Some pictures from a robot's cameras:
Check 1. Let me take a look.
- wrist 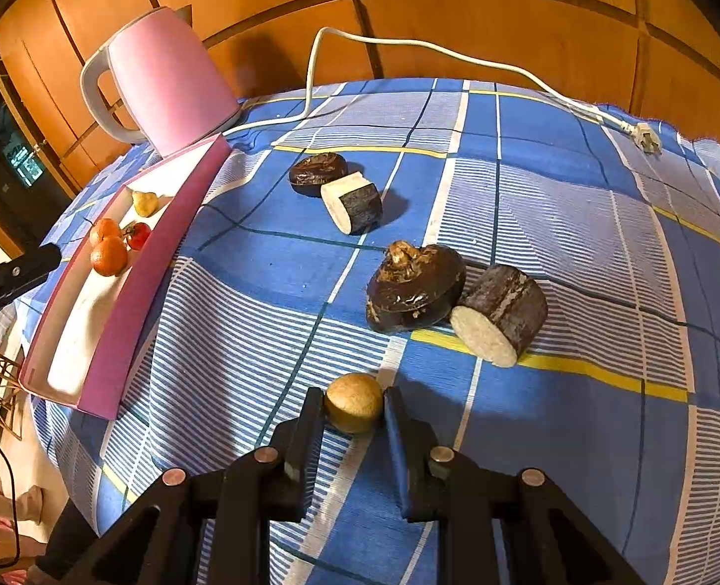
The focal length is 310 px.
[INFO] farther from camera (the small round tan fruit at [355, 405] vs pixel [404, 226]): pixel [404, 226]
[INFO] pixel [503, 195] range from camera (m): 0.183
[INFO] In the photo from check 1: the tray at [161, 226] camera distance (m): 0.194
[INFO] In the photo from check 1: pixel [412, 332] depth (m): 0.140
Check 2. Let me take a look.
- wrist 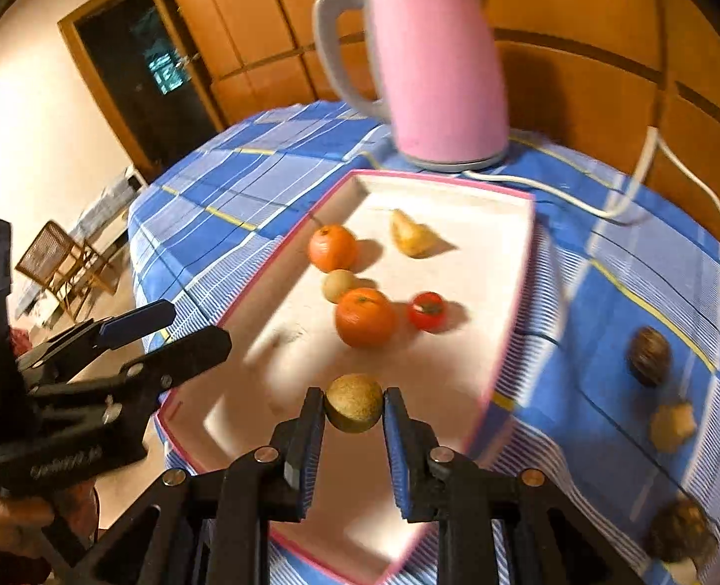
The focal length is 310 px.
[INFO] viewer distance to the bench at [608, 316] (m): 0.172
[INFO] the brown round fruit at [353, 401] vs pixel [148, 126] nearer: brown round fruit at [353, 401]
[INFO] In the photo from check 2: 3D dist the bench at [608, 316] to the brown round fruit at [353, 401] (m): 0.202
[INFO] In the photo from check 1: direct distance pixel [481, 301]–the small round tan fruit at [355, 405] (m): 0.060
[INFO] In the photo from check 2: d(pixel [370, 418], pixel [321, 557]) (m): 0.087
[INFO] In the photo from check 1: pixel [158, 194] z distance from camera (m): 0.304
